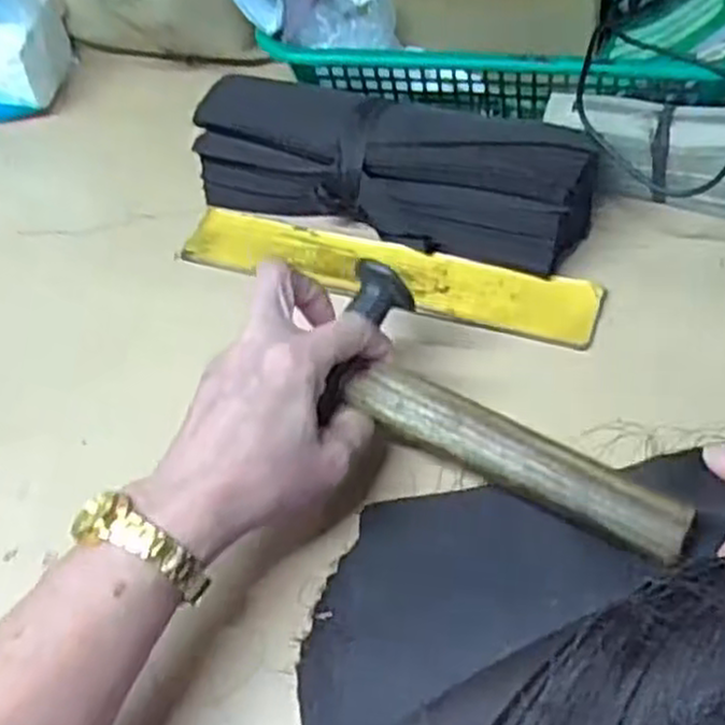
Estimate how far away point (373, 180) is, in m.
0.500
